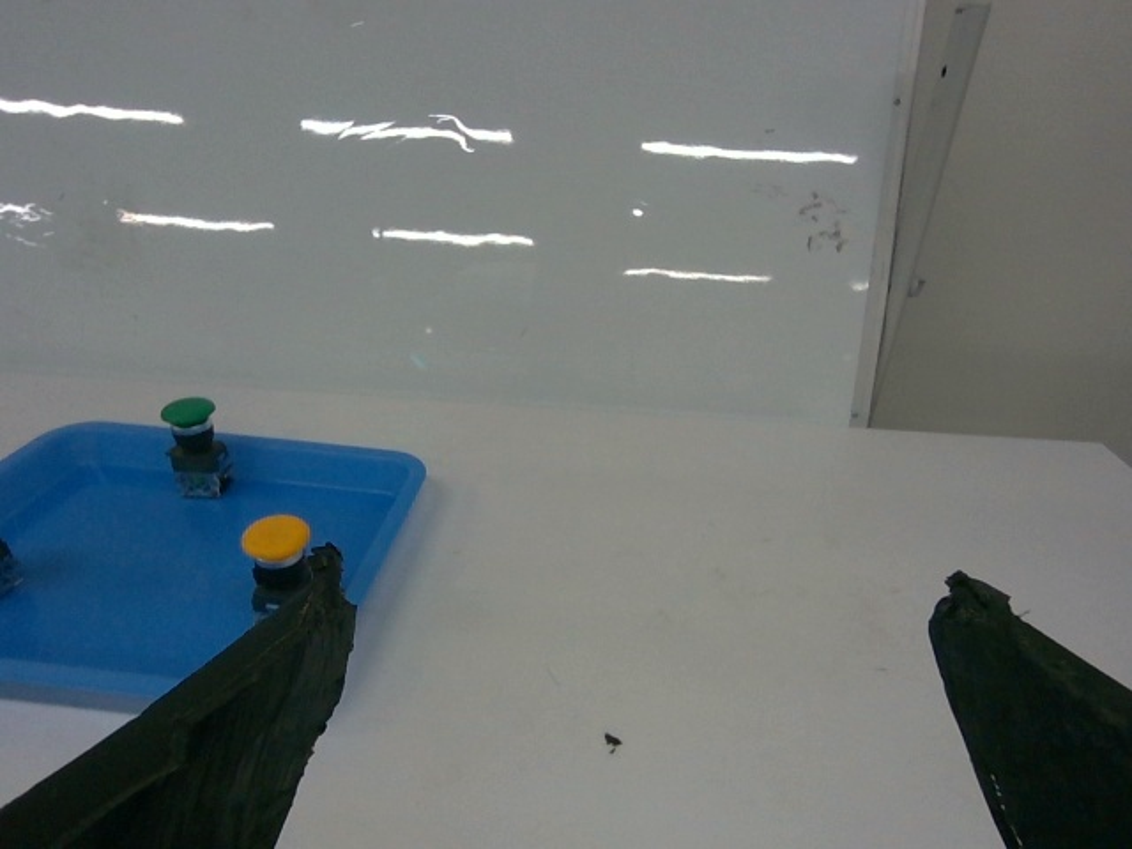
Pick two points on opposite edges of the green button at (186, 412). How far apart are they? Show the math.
True size ≈ 3.8 cm
Endpoints: (161, 412), (213, 412)
Size in pixels = 213 - 161 = 52 px
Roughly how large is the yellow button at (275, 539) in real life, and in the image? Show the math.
True size ≈ 3.7 cm
Endpoints: (243, 539), (308, 539)
Size in pixels = 308 - 243 = 65 px
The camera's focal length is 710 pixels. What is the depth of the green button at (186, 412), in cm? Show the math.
Distance from the camera = focal length · true size / size in pixels = 710 · 3.8 / 52 = 51.9 cm
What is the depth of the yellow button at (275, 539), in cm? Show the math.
Distance from the camera = focal length · true size / size in pixels = 710 · 3.7 / 65 = 40.4 cm
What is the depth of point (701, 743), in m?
0.396
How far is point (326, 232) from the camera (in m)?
0.722
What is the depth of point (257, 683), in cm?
7.6
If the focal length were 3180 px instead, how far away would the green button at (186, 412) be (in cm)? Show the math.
Distance from the camera = focal length · true size / size in pixels = 3180 · 3.8 / 52 = 232.4 cm
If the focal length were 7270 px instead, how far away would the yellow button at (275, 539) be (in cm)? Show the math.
Distance from the camera = focal length · true size / size in pixels = 7270 · 3.7 / 65 = 413.8 cm
